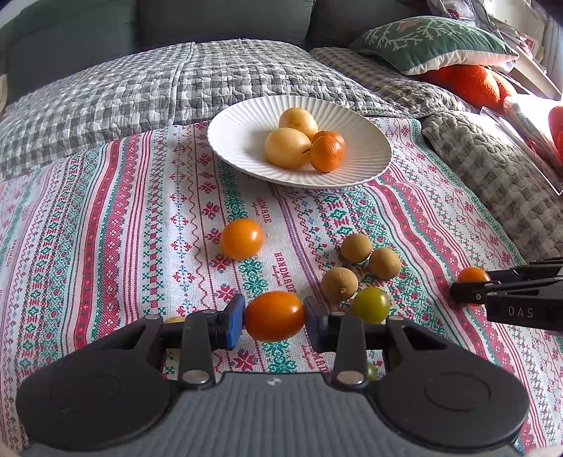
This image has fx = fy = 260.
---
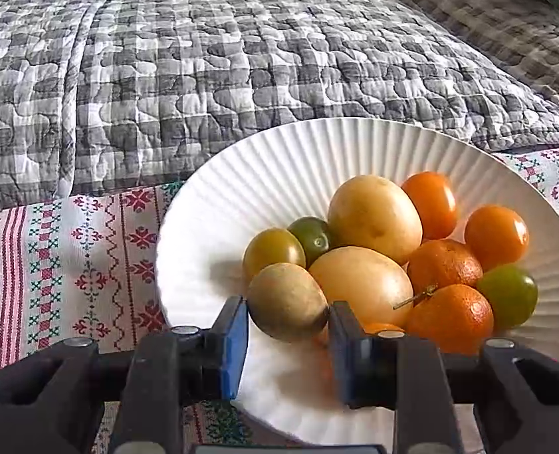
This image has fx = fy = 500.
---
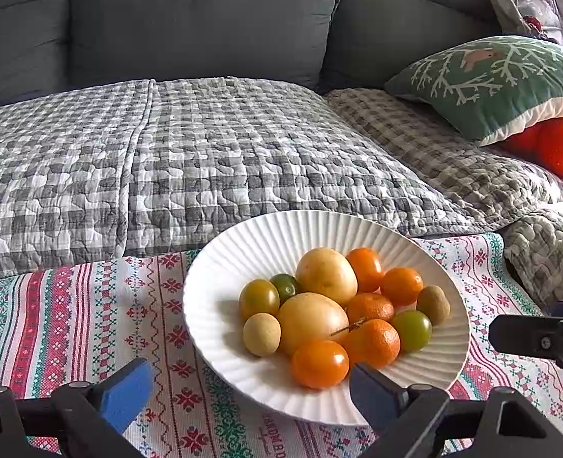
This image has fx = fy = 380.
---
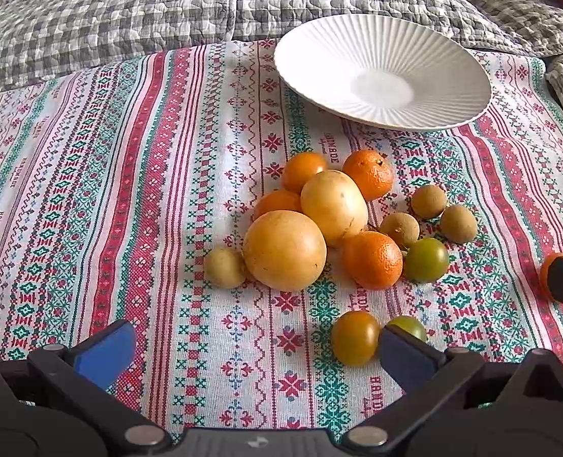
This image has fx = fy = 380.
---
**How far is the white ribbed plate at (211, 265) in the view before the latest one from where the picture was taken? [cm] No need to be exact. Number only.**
28

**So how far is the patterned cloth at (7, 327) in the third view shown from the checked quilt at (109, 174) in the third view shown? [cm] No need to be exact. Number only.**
17

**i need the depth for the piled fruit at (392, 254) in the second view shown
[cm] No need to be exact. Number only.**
23

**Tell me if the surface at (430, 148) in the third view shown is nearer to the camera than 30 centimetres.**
Nope.

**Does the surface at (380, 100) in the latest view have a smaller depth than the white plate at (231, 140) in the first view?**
Nope.

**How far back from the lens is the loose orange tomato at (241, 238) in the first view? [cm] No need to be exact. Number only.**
20

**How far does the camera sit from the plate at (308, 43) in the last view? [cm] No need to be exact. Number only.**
36

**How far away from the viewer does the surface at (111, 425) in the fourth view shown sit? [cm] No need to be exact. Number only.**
6

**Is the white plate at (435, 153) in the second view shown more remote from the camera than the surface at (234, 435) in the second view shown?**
Yep.

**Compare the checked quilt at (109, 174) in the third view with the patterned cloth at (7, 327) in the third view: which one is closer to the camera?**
patterned cloth

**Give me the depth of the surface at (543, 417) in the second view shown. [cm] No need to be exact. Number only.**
6

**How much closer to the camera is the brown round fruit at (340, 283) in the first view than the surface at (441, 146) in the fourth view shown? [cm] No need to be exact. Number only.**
12

